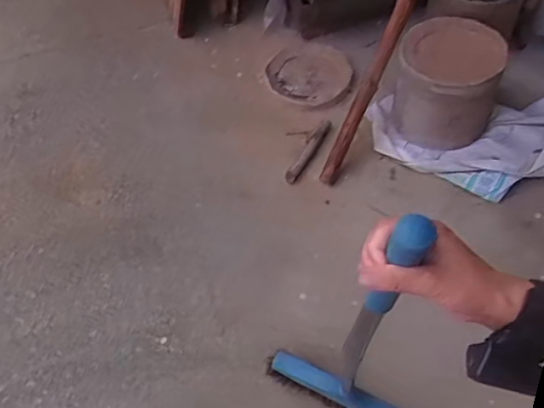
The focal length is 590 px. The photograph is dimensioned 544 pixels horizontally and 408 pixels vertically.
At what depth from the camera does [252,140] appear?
1.704 m

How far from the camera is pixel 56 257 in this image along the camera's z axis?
1570 millimetres

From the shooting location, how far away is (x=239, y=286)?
4.912ft

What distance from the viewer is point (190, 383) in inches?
54.36

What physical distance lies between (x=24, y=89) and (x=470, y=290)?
169.4 cm

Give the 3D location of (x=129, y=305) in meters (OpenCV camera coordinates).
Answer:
(-0.358, 0.255, 1.491)

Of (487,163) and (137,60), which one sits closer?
(487,163)

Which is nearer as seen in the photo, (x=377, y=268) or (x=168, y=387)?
(x=377, y=268)

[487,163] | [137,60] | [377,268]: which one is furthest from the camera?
[137,60]

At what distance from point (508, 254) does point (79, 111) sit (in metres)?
1.291

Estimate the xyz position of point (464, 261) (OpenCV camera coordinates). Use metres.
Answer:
(0.154, 0.046, 0.474)

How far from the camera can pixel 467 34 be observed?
151.8 centimetres

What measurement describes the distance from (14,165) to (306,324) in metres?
0.956

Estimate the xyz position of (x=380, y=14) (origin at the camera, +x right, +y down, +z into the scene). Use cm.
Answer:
(31.9, -55.3, 173.2)

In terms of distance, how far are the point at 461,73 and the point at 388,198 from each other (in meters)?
0.384

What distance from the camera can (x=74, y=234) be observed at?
1.588 meters

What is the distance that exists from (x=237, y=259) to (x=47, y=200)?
22.16 inches

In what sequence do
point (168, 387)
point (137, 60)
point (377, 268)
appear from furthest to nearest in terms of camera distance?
point (137, 60), point (168, 387), point (377, 268)

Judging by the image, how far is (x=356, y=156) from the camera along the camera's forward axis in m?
1.595

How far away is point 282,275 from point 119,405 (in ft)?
1.602

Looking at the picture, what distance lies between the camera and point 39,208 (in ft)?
5.348

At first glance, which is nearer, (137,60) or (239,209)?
(239,209)

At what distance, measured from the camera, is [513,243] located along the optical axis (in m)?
1.433
